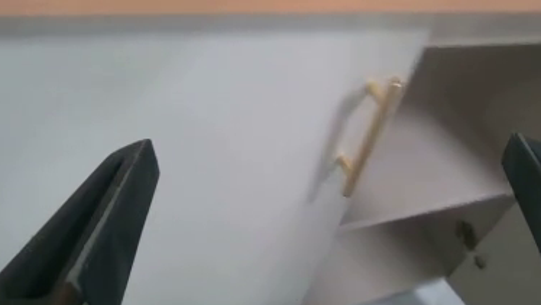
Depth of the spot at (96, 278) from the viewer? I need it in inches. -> 3.6 in, roughly.
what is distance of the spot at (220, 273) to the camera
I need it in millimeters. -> Roughly 570 mm.
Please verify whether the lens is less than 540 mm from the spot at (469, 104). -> Nope.
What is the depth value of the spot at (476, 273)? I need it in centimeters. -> Approximately 86.3 cm.
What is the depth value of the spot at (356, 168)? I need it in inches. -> Around 18.2 in.
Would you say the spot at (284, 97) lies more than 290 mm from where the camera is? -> Yep.
